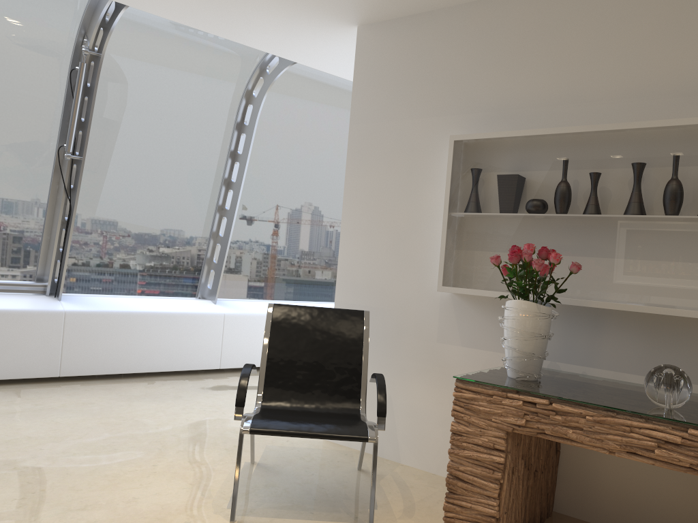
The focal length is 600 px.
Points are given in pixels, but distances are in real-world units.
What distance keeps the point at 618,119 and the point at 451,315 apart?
1424 millimetres

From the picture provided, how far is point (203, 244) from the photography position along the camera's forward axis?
21.1 ft

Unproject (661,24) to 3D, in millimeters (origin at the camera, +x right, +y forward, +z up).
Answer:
(1580, 3055, 1201)

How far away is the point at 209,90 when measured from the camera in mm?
5885

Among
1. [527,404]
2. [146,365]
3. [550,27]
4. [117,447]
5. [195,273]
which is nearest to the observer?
[527,404]

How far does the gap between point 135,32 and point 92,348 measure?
9.16 ft

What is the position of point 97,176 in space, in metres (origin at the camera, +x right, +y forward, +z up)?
(-2.31, 5.55, 0.79)

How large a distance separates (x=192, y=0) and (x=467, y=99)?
1949 millimetres

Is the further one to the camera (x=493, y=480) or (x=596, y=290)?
(x=596, y=290)

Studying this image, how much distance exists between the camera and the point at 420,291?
12.5ft

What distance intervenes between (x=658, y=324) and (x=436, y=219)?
4.53ft

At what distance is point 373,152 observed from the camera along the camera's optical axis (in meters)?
4.09

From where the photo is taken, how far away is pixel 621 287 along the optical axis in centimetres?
294

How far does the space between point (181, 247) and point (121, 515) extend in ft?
12.6

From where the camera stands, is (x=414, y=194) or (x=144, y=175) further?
(x=144, y=175)

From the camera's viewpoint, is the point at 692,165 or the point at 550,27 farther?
the point at 550,27

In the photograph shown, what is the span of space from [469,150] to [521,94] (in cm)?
44

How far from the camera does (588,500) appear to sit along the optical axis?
314 cm

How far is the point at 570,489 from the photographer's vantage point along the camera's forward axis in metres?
3.19

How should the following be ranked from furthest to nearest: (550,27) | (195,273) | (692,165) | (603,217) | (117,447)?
(195,273), (117,447), (550,27), (603,217), (692,165)

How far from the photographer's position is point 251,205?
6615 millimetres

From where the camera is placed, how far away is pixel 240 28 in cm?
445

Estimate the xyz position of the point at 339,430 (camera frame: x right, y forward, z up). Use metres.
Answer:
(-0.04, 2.88, -0.80)
